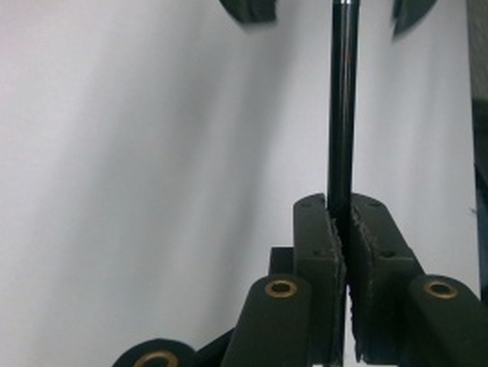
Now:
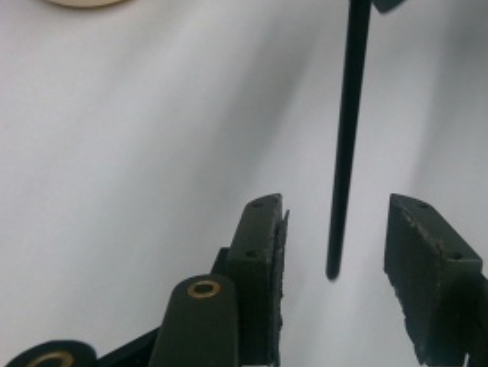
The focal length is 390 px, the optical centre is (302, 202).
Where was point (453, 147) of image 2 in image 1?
[393, 78]
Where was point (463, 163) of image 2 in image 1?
[405, 94]
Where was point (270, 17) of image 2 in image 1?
out of view
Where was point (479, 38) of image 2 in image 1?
out of view
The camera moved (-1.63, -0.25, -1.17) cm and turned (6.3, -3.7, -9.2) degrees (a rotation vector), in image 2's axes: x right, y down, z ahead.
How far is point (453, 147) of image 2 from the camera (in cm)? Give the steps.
In image 1: (393, 78)
Lens distortion: small
Without the rotation = (393, 78) rotated by (-6.3, 3.7, 9.2) degrees = (432, 140)
Parallax in x = 432 − 453 = -21 px
Pixels from centre = 432 − 302 = 130 px
Depth = (focal length × move right − pixels from centre × move ahead) ÷ parallax = (390 × (-1.63) − 130 × (-1.17)) ÷ (-21) = (-635.7 − (-152.1)) ÷ (-21) = -483.6 ÷ (-21) = 23.0 cm
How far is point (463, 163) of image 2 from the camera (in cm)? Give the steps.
In image 1: (405, 94)
Lens distortion: small
Without the rotation = (405, 94) rotated by (-6.3, 3.7, 9.2) degrees = (442, 157)
Parallax in x = 442 − 463 = -21 px
Pixels from centre = 442 − 302 = 140 px
Depth = (focal length × move right − pixels from centre × move ahead) ÷ parallax = (390 × (-1.63) − 140 × (-1.17)) ÷ (-21) = (-635.7 − (-163.8)) ÷ (-21) = -471.9 ÷ (-21) = 22.5 cm
